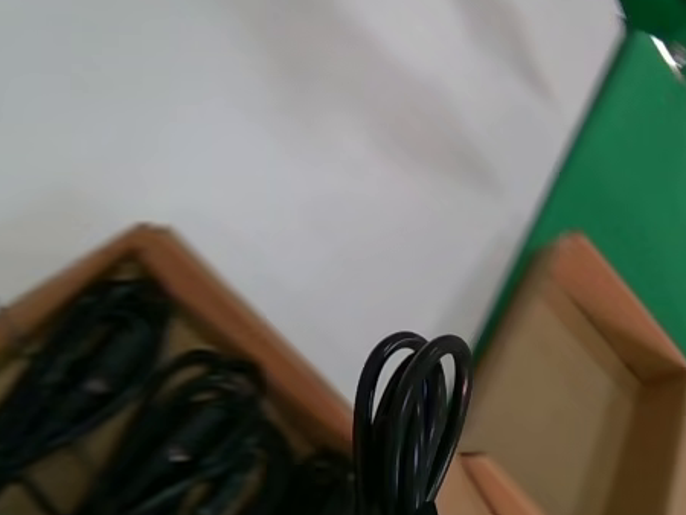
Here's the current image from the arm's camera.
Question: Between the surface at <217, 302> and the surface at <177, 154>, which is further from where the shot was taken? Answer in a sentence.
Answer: The surface at <177, 154> is the more distant one.

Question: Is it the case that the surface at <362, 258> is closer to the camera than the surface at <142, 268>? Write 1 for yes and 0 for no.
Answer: 0

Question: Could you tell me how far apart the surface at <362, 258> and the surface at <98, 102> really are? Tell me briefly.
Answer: roughly 7.5 inches

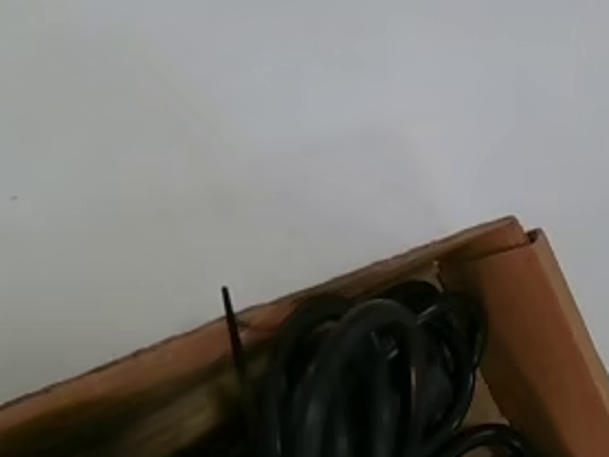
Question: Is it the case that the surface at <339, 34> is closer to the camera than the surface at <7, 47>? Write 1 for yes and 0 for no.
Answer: 0

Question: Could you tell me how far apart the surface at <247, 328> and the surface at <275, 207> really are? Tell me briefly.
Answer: roughly 2.8 inches

